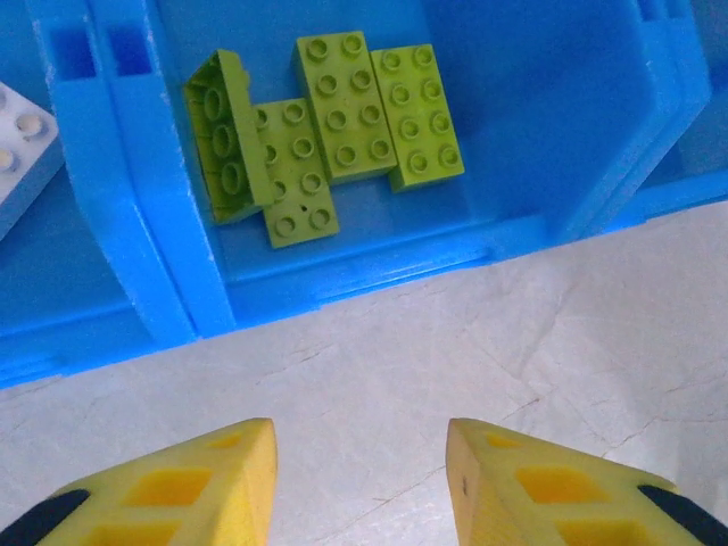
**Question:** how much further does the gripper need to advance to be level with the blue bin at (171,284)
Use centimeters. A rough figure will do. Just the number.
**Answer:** 4

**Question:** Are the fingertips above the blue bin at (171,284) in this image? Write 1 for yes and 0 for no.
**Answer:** 0

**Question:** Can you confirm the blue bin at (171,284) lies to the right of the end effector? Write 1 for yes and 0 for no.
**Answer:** 0

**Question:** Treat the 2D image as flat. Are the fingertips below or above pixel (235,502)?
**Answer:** above

